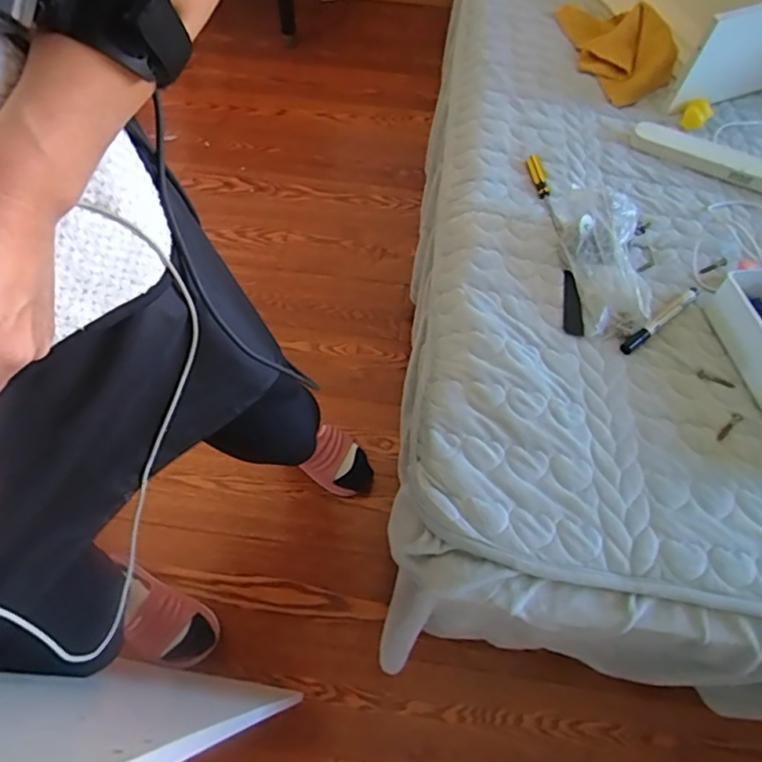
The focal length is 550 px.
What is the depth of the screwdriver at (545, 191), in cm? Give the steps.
Opposite edges: (530, 154), (558, 236)
True span across the view ≈ 11.6 cm
Span in the image = √((558 - 530)² + (236 - 154)²) = 87 px
Distance = focal length · true span / span in the image = 550 · 11.6 / 87 = 73.3 cm
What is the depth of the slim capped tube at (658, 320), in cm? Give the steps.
Opposite edges: (622, 352), (697, 289)
True span across the view ≈ 11.6 cm
Span in the image = √((697 - 622)² + (352 - 289)²) = 98 px
Distance = focal length · true span / span in the image = 550 · 11.6 / 98 = 65.1 cm
